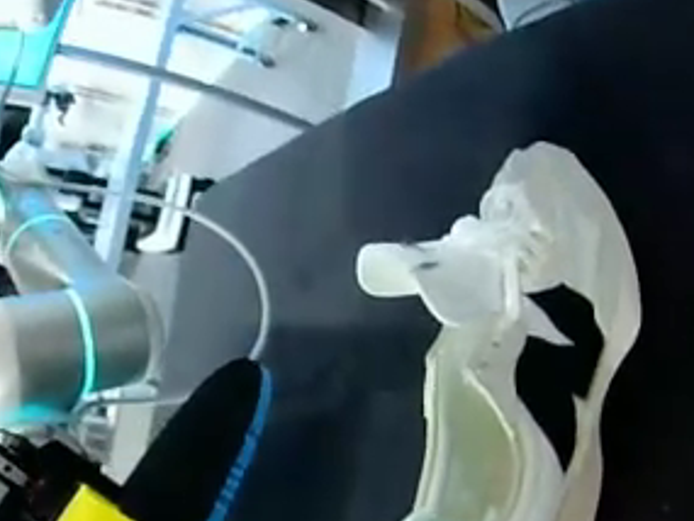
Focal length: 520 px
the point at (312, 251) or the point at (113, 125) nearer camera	the point at (312, 251)
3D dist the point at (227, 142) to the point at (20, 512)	134 in
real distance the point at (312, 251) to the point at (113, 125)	179 in
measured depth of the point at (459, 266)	10 in
